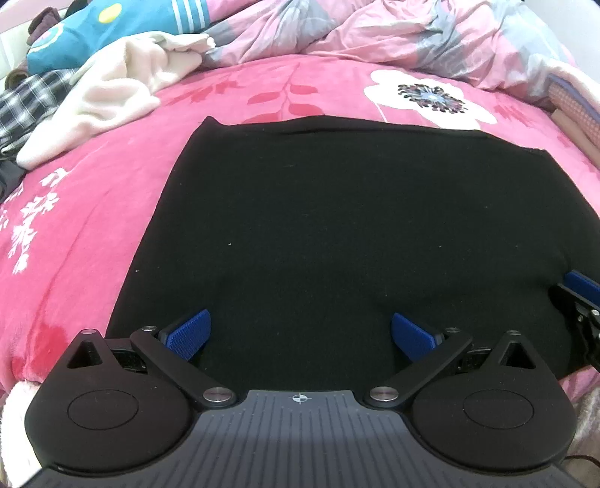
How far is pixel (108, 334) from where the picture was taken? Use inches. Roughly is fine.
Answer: 5in or so.
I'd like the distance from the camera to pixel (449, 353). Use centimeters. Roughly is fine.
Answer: 8cm or so.
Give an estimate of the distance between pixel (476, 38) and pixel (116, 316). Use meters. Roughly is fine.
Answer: Roughly 0.74m.
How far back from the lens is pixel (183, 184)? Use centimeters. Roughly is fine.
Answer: I'd say 21cm.
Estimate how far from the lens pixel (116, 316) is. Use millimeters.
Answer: Somewhere near 124mm.
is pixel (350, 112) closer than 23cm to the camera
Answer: no
